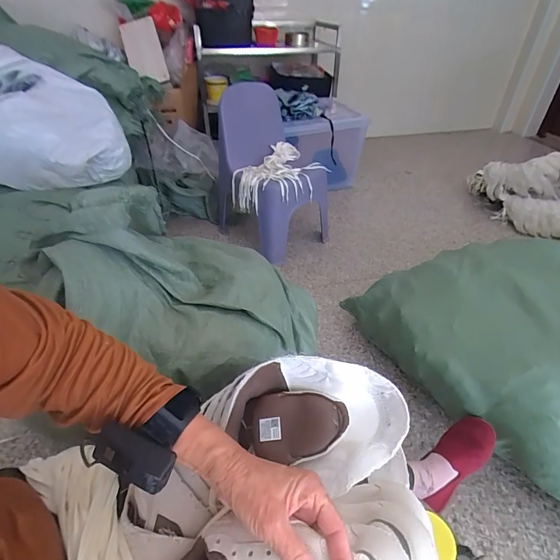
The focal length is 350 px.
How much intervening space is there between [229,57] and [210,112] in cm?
30.6

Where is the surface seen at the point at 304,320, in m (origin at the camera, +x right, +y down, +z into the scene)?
(0.058, 0.097, 0.831)

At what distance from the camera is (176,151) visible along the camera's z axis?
5.436ft

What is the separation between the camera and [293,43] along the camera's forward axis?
1.740 metres

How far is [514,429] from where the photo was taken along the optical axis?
0.690 meters

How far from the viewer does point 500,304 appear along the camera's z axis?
81.0cm

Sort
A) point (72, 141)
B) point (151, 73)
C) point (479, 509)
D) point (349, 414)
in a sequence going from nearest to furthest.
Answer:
point (349, 414) < point (479, 509) < point (72, 141) < point (151, 73)

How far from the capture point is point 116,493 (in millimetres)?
414

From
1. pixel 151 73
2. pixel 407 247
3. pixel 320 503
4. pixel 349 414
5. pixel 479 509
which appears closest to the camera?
pixel 320 503

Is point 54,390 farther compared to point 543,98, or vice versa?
point 543,98

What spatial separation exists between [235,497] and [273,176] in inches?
43.54

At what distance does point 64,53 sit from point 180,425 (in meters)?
1.503

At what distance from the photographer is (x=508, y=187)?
1585mm

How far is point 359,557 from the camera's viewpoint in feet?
0.971

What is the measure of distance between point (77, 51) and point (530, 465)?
5.866 feet

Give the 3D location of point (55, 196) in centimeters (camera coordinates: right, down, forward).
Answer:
(-64.7, -24.2, 101.0)

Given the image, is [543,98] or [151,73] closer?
[151,73]

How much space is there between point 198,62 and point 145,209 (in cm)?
133.8

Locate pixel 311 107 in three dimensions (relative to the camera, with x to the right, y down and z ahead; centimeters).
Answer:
(14.2, -76.7, 156.4)

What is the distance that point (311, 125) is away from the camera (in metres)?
1.621

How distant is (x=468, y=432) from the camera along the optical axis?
2.333ft

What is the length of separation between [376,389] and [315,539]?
0.163 m

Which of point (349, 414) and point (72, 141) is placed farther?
point (72, 141)
